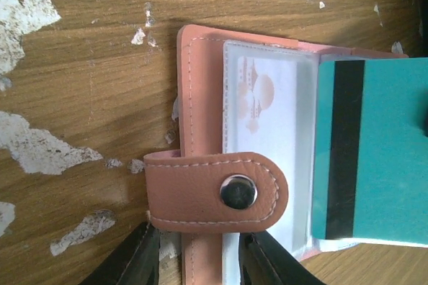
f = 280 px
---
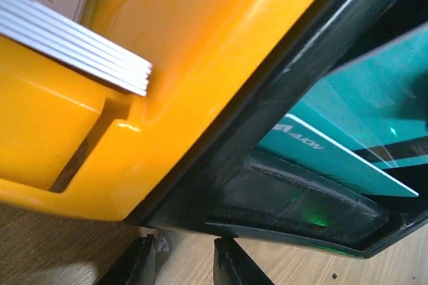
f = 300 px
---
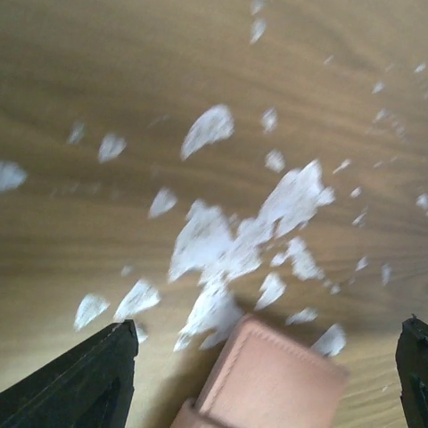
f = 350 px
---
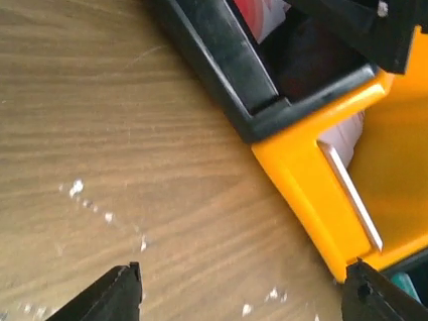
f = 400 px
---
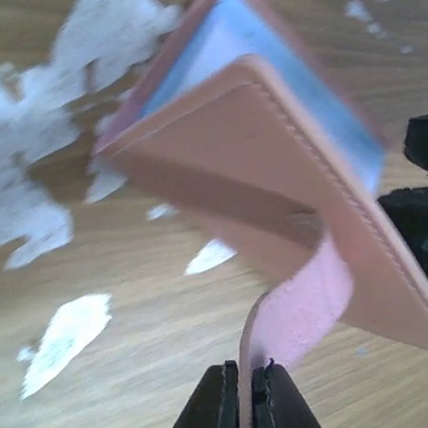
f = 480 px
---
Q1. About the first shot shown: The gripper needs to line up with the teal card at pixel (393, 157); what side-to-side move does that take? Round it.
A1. 8 cm right

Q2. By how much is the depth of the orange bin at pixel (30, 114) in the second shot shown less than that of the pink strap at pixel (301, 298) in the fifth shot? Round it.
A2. 6 cm

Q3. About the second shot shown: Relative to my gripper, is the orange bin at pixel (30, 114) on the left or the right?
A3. left

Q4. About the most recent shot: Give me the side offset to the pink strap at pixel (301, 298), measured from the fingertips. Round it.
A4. 1 cm right

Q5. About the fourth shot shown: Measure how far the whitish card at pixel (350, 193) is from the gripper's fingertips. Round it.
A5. ~13 cm

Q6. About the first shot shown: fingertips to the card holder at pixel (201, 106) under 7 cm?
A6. yes

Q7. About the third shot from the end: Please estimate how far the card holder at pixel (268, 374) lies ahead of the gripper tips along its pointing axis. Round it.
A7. ~4 cm

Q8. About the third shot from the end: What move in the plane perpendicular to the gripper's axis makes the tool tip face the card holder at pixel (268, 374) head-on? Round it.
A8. 0 cm right and 5 cm down

